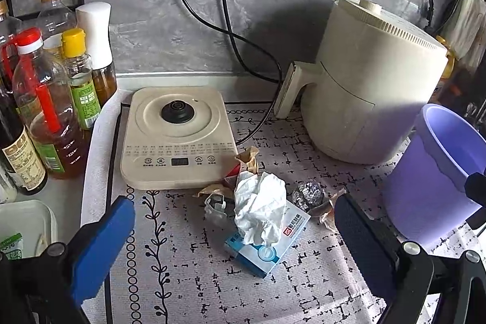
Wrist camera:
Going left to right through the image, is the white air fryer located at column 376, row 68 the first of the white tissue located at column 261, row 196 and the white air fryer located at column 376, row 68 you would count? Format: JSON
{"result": "no"}
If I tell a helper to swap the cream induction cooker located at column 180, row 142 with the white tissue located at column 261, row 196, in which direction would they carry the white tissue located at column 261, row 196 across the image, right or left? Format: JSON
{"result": "left"}
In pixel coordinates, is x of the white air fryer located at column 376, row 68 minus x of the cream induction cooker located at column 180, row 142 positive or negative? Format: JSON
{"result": "positive"}
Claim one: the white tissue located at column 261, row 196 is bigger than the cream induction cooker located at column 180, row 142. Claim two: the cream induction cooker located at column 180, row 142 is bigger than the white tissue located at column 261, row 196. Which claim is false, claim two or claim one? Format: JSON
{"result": "claim one"}
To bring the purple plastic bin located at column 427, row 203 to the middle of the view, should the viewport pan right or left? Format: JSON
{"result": "right"}
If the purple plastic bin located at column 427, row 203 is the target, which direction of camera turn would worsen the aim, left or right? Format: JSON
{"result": "left"}
